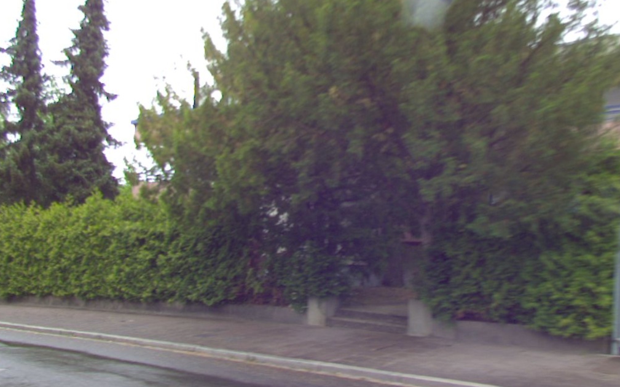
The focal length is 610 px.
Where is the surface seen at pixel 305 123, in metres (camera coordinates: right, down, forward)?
(-0.06, -1.01, 9.34)

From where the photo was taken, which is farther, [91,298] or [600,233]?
[91,298]

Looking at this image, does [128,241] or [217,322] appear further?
[128,241]

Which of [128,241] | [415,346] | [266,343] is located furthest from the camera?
[128,241]

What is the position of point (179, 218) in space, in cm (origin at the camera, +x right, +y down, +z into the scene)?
(-292, 56, 1392)

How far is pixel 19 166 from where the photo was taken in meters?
24.4

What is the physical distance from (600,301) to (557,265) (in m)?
0.78

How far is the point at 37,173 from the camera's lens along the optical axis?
26308 millimetres

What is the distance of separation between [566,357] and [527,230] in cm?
200

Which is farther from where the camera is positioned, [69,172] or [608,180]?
[69,172]

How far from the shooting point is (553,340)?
9.28 m

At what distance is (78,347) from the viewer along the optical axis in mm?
11122

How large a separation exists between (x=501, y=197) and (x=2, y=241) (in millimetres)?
18286

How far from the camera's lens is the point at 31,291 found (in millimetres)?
20517

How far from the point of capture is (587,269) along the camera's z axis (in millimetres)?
8800

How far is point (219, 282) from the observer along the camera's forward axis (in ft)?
47.8

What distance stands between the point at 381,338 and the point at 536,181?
13.1 feet

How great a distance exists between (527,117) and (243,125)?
4272mm

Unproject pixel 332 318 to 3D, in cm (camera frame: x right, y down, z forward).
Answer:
(47, 249, 1239)

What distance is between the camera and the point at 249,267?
14.0 m

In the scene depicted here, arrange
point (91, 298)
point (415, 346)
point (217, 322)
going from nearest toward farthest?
point (415, 346) < point (217, 322) < point (91, 298)

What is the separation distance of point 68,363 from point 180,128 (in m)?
10.4

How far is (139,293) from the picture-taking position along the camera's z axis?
16.7 metres
